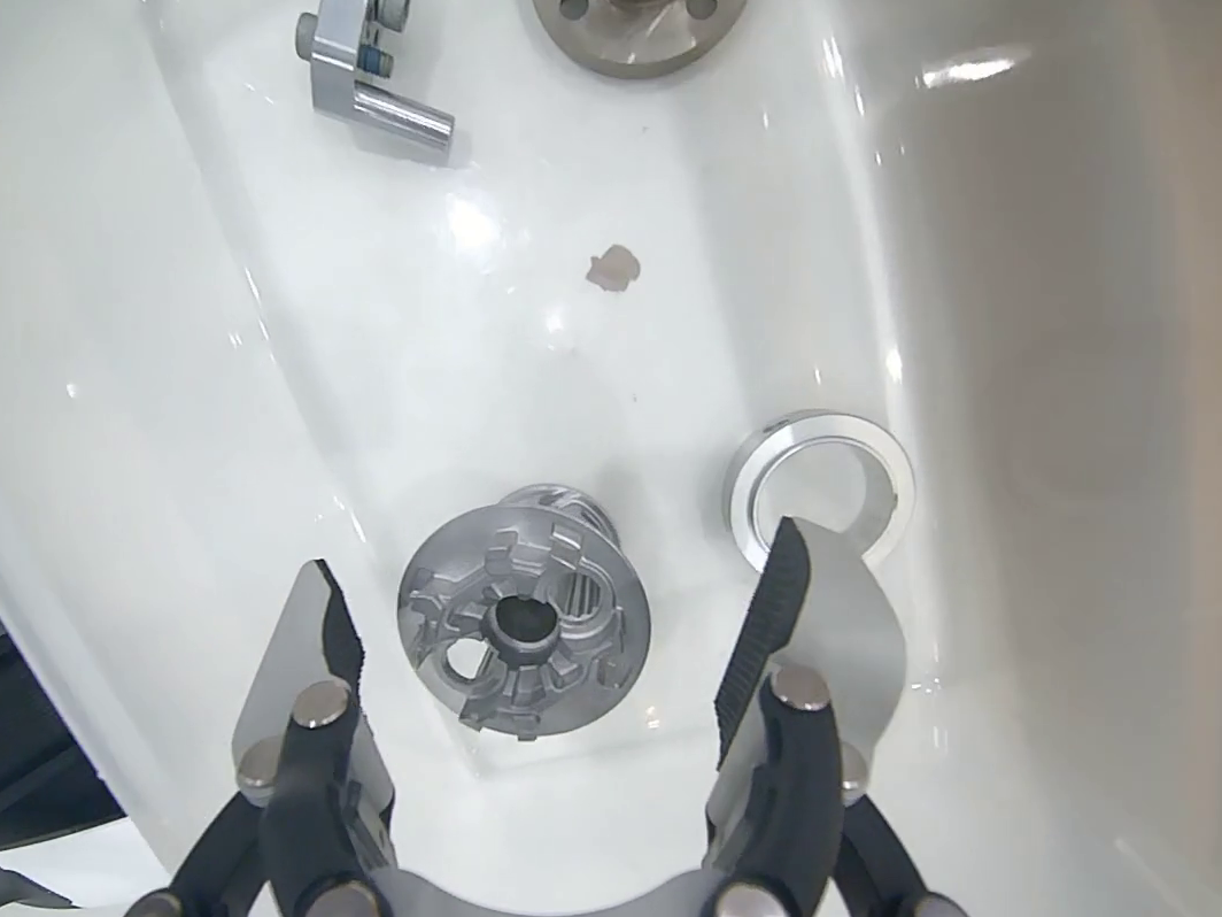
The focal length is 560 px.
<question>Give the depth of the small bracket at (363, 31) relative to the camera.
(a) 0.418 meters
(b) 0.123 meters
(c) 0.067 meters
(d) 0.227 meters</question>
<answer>(b)</answer>
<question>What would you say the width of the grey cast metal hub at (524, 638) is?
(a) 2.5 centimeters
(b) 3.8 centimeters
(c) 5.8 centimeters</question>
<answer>(c)</answer>
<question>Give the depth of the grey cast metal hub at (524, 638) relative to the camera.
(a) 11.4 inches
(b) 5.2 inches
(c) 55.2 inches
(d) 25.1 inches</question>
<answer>(b)</answer>
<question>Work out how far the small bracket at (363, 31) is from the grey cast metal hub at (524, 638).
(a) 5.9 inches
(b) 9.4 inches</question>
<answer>(a)</answer>
